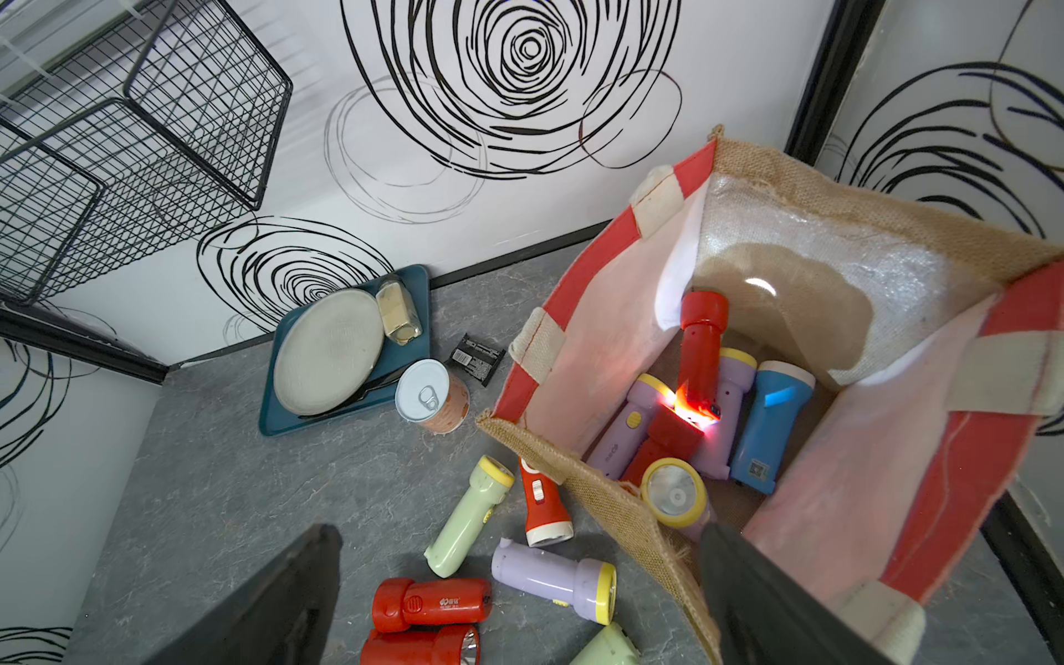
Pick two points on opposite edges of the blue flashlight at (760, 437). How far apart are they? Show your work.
Physical span ≈ 11.4 cm
Edges: (742, 483), (791, 365)
Span in pixels = sqrt((791 - 742)^2 + (483 - 365)^2) = 128 px
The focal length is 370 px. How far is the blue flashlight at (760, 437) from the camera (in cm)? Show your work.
Distance = focal length * physical span / span in pixels = 370 * 11.4 / 128 = 33.0 cm
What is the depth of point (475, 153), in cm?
47.4
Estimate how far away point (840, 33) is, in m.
0.370
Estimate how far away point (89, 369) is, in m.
0.680
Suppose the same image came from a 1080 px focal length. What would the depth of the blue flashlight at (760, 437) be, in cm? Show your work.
Distance = focal length * physical span / span in pixels = 1080 * 11.4 / 128 = 96.2 cm
